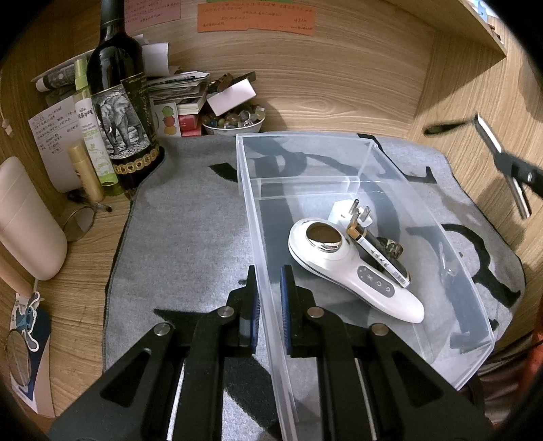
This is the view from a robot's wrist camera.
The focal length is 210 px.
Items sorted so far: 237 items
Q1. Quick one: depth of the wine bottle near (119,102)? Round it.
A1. 6 in

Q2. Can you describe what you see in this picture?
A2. A clear plastic bin holding a white handheld device and a few small items sits on a grey and black cloth, with bottles, papers and a bowl of odds and ends behind it and a blurry metallic object at the right.

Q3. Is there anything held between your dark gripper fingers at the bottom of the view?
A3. No, nothing visible.

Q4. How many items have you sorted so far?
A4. 237 items

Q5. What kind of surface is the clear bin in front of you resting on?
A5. It rests on a grey cloth with black markings, laid over a wooden surface.

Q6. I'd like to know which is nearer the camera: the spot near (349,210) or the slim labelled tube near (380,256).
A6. the slim labelled tube

